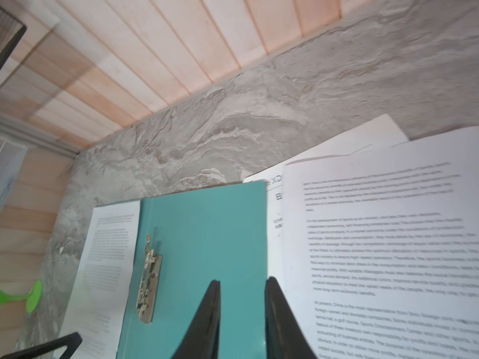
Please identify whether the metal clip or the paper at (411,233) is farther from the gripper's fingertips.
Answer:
metal clip
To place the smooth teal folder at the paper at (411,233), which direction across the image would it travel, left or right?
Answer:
right
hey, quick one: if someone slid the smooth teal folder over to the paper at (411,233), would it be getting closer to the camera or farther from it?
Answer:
closer
